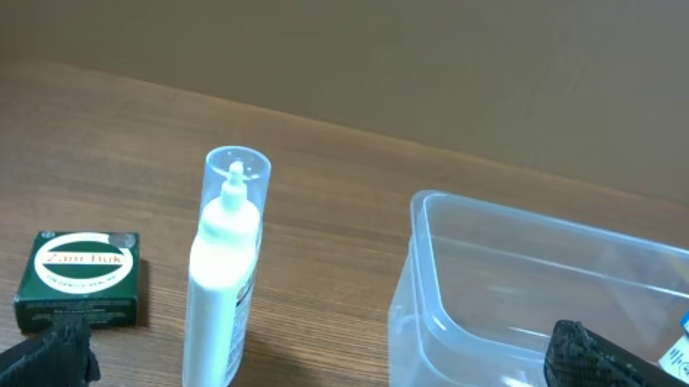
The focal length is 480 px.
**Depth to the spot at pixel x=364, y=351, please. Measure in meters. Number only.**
0.31

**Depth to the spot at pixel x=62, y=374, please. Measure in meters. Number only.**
0.08

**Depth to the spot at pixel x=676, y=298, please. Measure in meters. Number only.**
0.34

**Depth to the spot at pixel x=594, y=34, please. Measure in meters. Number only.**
0.54

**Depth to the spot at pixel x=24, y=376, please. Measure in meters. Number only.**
0.07

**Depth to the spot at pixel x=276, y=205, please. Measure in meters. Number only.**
0.43

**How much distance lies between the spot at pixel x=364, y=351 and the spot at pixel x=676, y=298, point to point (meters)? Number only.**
0.22

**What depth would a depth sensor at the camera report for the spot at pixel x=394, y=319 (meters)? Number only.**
0.32

